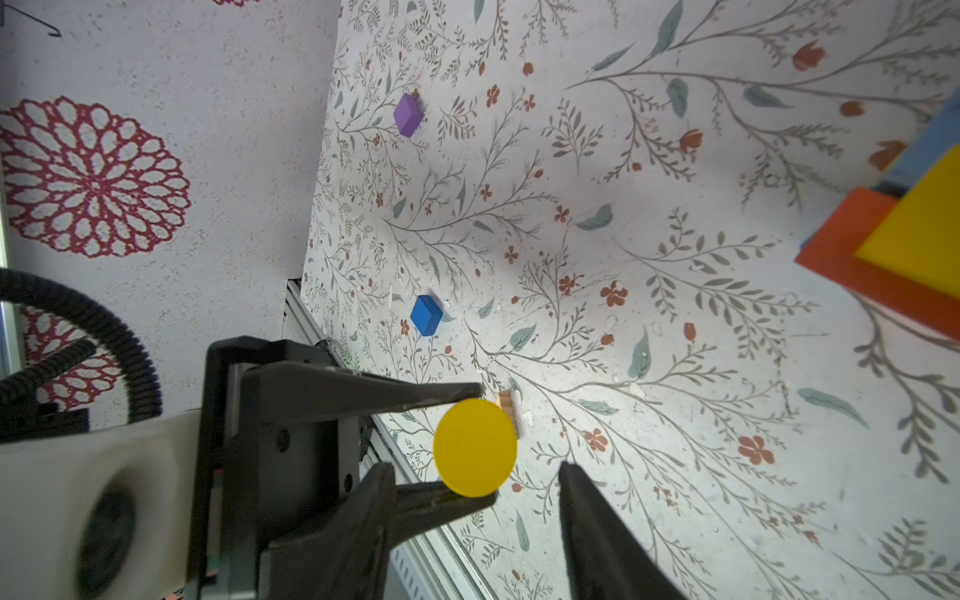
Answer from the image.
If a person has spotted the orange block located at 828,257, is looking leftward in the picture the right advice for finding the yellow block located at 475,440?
Yes.
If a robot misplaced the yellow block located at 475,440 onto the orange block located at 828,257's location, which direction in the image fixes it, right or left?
Left.
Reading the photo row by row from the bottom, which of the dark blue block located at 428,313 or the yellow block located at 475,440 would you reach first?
The yellow block.
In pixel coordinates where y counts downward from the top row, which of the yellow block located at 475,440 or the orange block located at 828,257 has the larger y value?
The yellow block.
